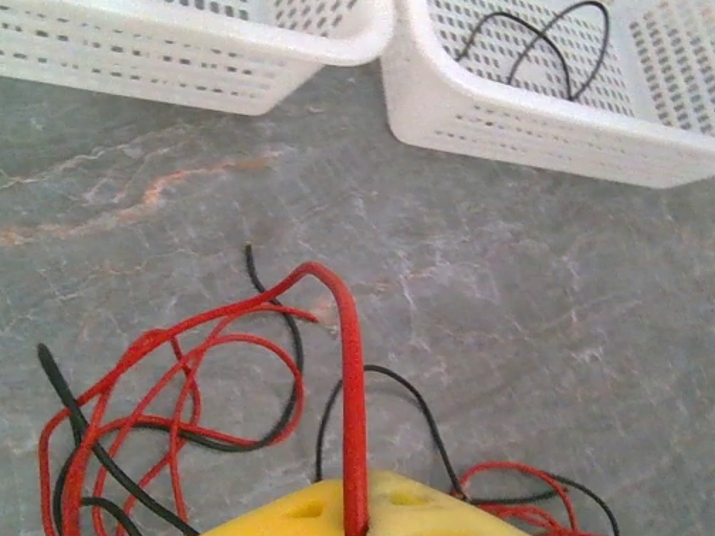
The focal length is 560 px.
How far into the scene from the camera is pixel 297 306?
319 millimetres

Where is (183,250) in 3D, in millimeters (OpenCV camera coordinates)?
(-95, -9, 304)

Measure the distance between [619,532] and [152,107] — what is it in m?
0.390

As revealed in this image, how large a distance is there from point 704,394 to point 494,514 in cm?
22.7

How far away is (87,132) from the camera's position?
30.7 centimetres

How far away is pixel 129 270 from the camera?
289 mm

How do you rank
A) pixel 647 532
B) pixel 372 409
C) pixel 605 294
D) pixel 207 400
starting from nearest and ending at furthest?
pixel 207 400
pixel 372 409
pixel 647 532
pixel 605 294

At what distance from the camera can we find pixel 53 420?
0.809ft

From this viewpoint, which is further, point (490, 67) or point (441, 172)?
point (490, 67)

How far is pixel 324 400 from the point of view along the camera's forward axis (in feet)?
0.998

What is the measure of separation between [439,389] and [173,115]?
0.746 ft

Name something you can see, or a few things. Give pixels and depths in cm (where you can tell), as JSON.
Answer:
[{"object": "red cable", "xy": [353, 382]}, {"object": "baskets", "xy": [521, 112], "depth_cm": 30.4}]

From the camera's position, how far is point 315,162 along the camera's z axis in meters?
0.361

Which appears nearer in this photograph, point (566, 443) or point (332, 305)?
point (332, 305)

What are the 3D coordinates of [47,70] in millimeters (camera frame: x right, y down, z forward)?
(-156, -99, 283)

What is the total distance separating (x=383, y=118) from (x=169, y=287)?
0.196m

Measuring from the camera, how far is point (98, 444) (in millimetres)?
244

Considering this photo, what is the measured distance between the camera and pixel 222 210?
322 millimetres
